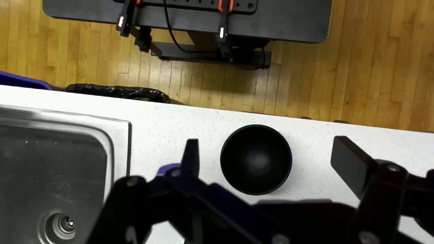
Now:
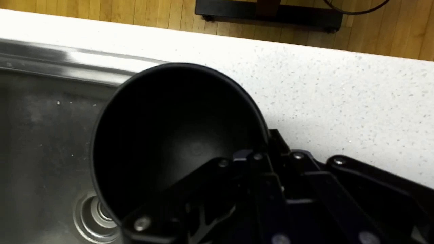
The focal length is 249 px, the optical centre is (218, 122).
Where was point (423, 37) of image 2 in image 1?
[336, 71]
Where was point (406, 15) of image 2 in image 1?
[321, 54]
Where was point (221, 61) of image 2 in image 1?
[136, 114]
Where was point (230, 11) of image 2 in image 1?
[181, 53]
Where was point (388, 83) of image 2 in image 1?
[235, 125]
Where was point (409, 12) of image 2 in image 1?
[323, 51]
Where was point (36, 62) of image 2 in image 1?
[11, 118]
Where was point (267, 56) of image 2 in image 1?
[164, 111]
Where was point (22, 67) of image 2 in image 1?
[0, 122]
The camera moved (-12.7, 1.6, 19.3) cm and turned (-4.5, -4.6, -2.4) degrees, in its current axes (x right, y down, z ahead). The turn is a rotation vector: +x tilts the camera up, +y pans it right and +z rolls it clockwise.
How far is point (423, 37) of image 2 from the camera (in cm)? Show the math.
Same point in image 1: (336, 71)
Lens distortion: small
Corrected for the turn = (336, 71) rotated by (4.5, 4.6, 2.4) degrees = (367, 53)
Shift in x = 367 - 423 = -56 px
Pixels from centre = 367 - 218 = 149 px
Depth = (focal length * move right - pixels from centre * move ahead) / shift = (249 * (-12.7) - 149 * 19.3) / (-56) = (-3162.3 - 2875.7) / (-56) = -6038 / (-56) = 107.8 cm
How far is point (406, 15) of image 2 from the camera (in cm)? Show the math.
Same point in image 1: (321, 54)
Lens distortion: small
Corrected for the turn = (321, 54) rotated by (4.5, 4.6, 2.4) degrees = (352, 35)
Shift in x = 352 - 406 = -54 px
Pixels from centre = 352 - 218 = 134 px
Depth = (focal length * move right - pixels from centre * move ahead) / shift = (249 * (-12.7) - 134 * 19.3) / (-54) = (-3162.3 - 2586.2) / (-54) = -5748.5 / (-54) = 106.5 cm
